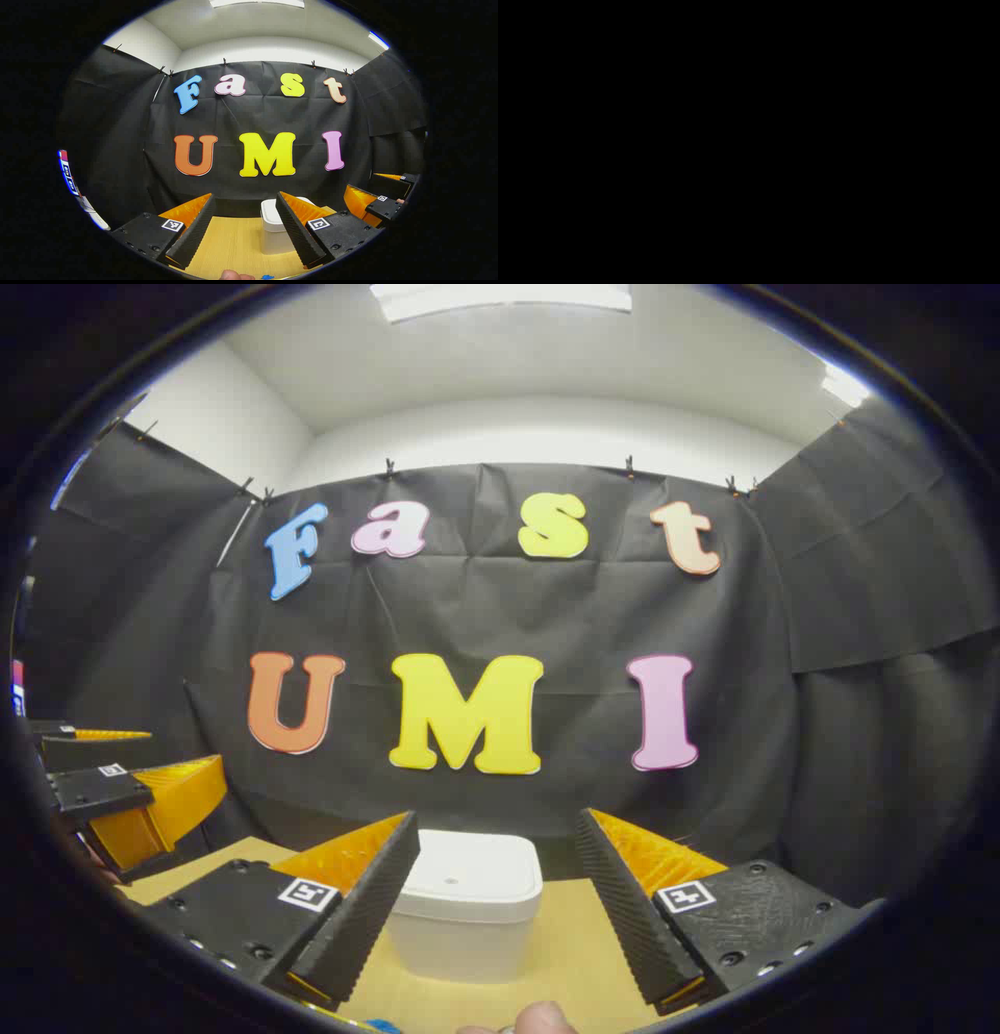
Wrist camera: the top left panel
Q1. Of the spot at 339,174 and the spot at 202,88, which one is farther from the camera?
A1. the spot at 202,88

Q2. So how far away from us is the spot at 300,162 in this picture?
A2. approximately 70.6 cm

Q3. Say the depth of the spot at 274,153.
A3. approximately 71.2 cm

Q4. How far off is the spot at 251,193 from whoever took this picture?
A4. approximately 67.6 cm

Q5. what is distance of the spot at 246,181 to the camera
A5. approximately 68.7 cm

